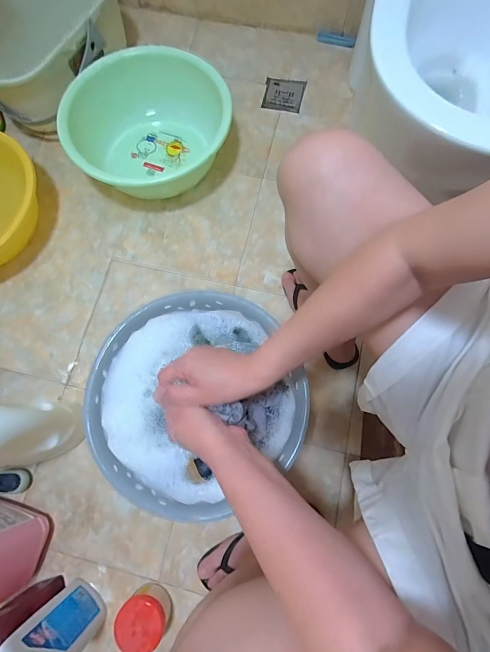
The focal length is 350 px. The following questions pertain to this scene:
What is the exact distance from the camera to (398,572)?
304mm

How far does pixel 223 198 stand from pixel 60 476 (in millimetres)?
643

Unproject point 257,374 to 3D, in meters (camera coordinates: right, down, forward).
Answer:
(0.012, 0.050, 0.357)

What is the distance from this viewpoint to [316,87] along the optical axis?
869 mm

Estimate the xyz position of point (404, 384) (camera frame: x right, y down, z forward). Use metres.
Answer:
(0.181, 0.066, 0.392)

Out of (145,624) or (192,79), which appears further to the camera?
(192,79)

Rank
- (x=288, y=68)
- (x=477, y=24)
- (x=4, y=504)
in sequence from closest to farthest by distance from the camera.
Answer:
(x=4, y=504) → (x=477, y=24) → (x=288, y=68)

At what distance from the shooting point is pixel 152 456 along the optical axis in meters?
0.455

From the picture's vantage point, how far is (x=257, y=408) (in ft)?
1.540

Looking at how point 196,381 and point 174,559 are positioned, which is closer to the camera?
point 196,381

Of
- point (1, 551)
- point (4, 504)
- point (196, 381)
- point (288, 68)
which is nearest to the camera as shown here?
point (196, 381)

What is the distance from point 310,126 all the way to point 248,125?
0.498ft

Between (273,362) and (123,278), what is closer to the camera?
(273,362)

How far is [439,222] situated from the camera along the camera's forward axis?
26.9cm

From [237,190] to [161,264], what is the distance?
0.247 meters

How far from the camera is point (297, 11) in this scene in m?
0.861

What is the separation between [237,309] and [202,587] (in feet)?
1.523

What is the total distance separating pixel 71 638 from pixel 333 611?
442 mm

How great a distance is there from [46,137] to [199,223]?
0.405 metres

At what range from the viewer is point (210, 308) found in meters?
0.504

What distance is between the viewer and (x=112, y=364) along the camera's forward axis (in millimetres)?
477

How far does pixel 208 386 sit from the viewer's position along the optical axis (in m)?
0.367

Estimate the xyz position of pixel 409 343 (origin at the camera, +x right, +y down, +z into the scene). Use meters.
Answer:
(0.180, 0.019, 0.379)
